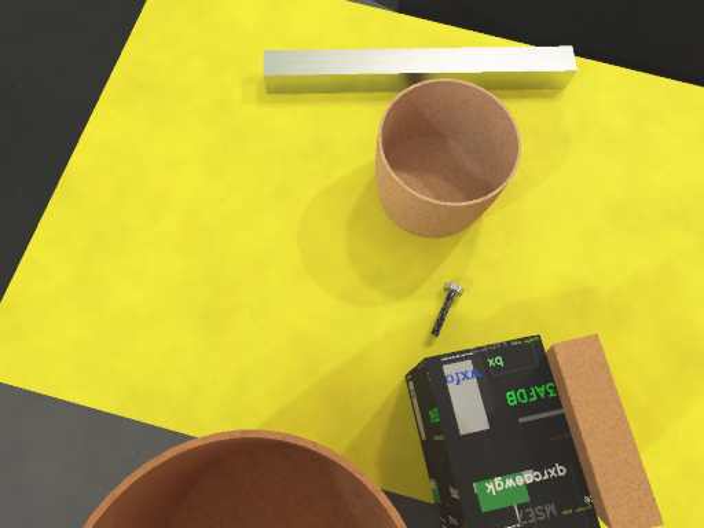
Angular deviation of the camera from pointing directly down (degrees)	18
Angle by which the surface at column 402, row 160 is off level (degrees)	0
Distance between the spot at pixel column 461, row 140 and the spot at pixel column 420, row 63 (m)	0.071
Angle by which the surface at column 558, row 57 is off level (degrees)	0
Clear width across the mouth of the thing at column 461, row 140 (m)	0.091
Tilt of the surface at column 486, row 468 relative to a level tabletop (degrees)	0
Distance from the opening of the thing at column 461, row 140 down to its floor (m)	0.064
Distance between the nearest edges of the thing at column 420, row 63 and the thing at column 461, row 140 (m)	0.043
